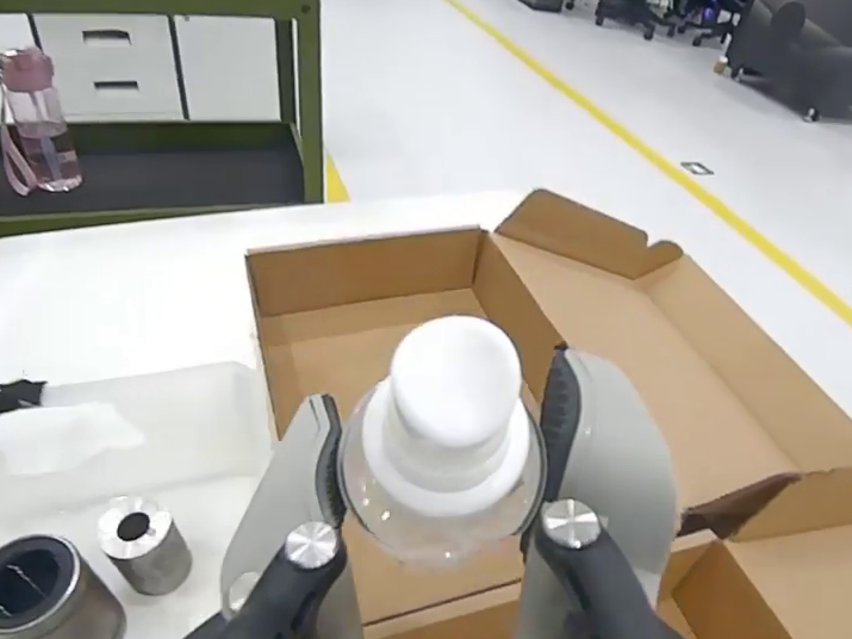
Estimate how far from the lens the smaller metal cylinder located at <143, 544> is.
About 30.4cm

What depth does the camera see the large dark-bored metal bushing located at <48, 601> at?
About 26.0cm

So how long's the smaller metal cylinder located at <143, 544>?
About 6.2cm

